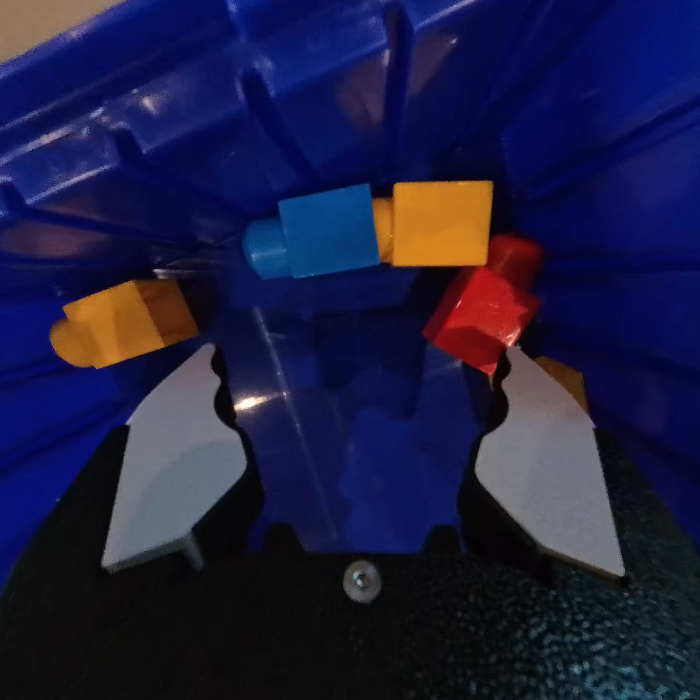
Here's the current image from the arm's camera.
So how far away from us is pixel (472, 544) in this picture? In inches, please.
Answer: 6.8 in
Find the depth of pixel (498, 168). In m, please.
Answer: 0.149 m
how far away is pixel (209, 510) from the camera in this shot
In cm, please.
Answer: 6.3 cm
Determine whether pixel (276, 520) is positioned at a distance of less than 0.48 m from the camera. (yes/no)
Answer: Yes
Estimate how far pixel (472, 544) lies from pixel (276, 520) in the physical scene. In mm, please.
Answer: 123 mm
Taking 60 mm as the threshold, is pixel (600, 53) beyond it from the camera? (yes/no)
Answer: Yes
